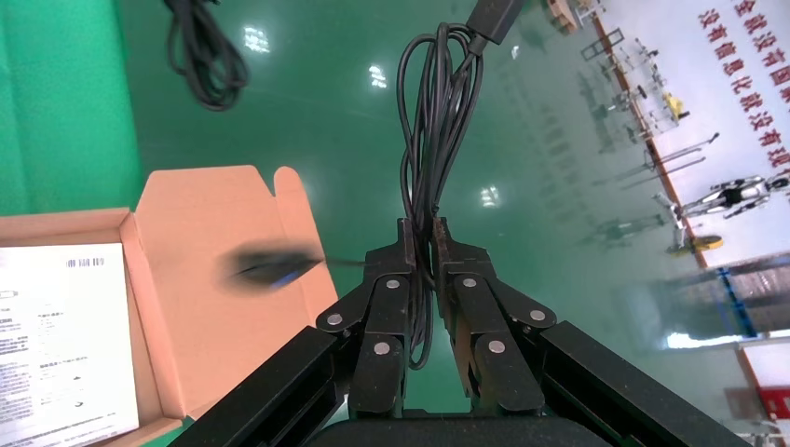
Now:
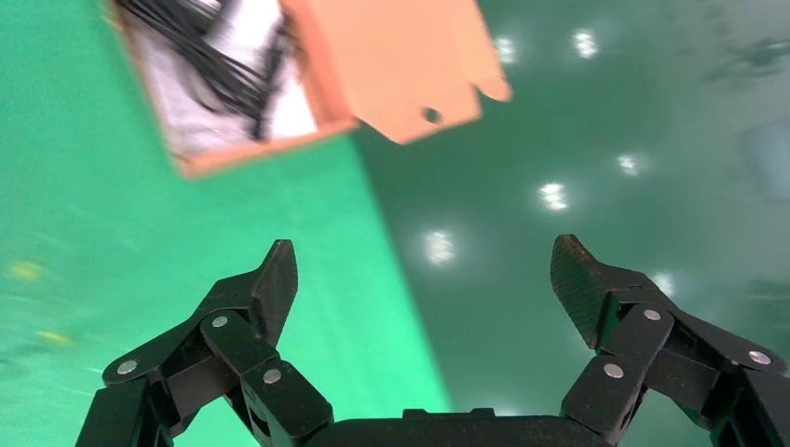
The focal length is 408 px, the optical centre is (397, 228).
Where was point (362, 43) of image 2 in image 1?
[206, 327]
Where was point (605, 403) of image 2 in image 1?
on the gripper
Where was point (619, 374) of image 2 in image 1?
on the gripper
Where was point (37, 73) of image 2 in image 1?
out of view
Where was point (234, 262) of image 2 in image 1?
out of view
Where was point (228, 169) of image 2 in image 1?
out of view
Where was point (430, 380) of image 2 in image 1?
out of view
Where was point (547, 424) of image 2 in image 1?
on the gripper
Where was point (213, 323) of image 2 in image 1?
on the gripper
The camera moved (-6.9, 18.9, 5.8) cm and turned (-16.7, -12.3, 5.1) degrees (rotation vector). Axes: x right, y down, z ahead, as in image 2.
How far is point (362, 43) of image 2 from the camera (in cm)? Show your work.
Match in image 1: (206, 327)
Lens distortion: small
Without the rotation = (206, 327) rotated by (16.7, 12.3, -5.1) degrees = (312, 215)
Shift in y = 215 − 43 = 172 px
Pixels from centre = 215 − 228 = -13 px
Depth = (focal length × move down − pixels from centre × move ahead) / shift = (408 × 18.9 − (-13) × 5.8) / 172 = (7711.2 − (-75.4)) / 172 = 7786.6 / 172 = 45.3 cm
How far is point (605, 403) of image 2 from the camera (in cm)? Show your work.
Match in image 1: it moves with the camera, so can't triangulate
Estimated depth ≈ 7.3 cm
